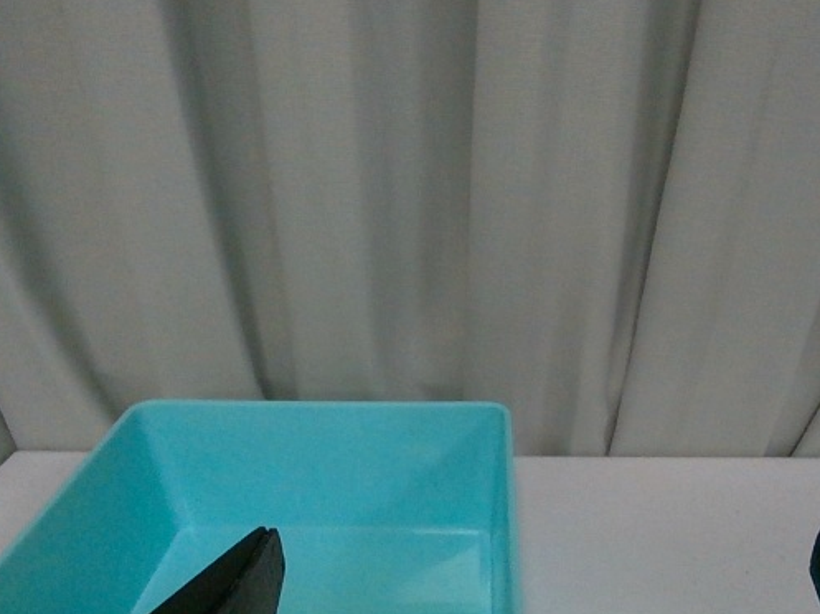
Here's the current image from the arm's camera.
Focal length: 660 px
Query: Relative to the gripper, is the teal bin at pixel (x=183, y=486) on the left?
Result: Yes
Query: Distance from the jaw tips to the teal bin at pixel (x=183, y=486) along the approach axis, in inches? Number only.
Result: 10.9
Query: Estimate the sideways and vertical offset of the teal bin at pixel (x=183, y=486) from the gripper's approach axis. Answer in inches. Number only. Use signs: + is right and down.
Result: [-8.2, 8.2]
